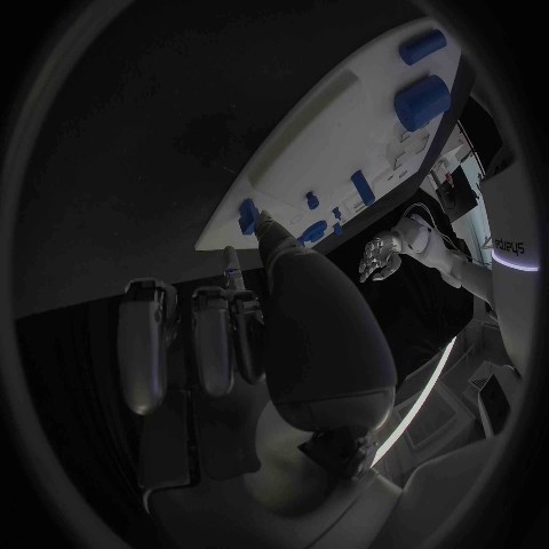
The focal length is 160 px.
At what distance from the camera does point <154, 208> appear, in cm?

11 centimetres.

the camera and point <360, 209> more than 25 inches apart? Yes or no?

No.

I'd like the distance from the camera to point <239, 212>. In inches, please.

7 inches.

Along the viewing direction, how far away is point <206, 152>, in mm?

100 millimetres.

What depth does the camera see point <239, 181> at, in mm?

133 millimetres.

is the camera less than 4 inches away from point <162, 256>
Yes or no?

No.

